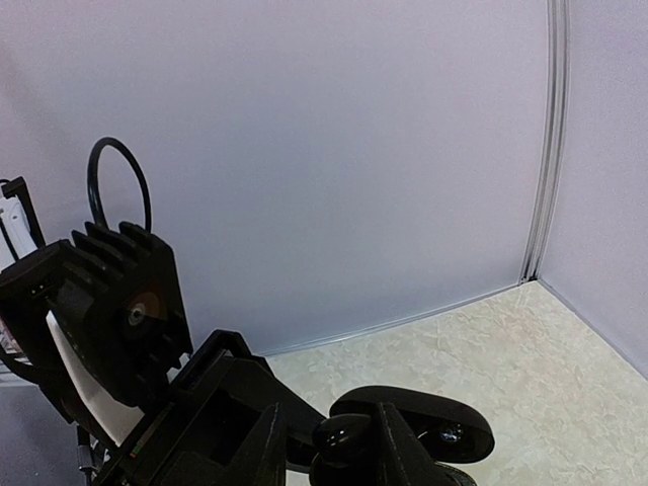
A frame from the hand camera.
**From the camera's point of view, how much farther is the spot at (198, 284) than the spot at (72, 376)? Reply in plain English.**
Looks like 42.9cm.

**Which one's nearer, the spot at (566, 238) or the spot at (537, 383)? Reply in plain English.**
It looks like the spot at (537, 383) is nearer.

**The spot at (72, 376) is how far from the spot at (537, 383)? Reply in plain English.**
That's roughly 55.5cm.

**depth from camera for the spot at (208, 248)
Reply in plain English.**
Looks like 49.7cm.

